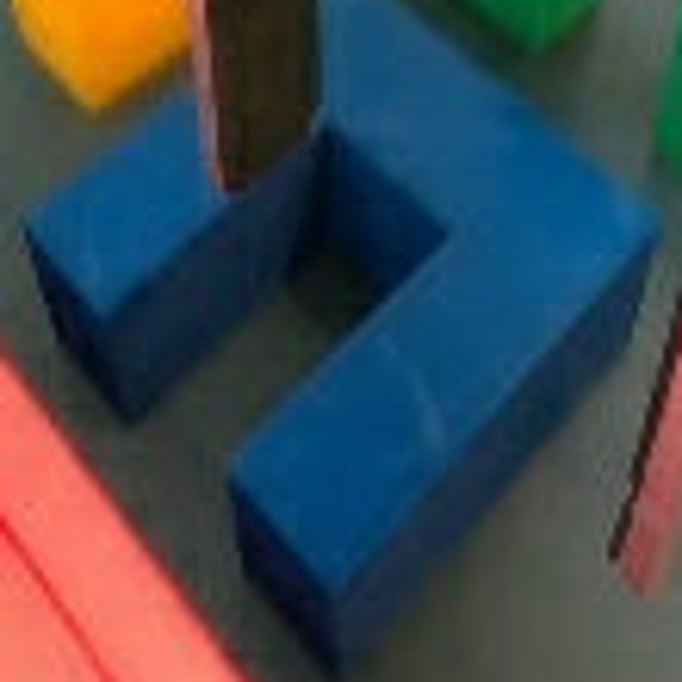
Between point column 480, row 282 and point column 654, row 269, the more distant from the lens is point column 654, row 269.
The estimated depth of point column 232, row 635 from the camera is 19.9 centimeters.
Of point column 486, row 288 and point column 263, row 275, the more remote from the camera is point column 263, row 275.
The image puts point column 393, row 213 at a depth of 22.8 centimeters.
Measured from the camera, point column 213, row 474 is 21.9 centimeters away.
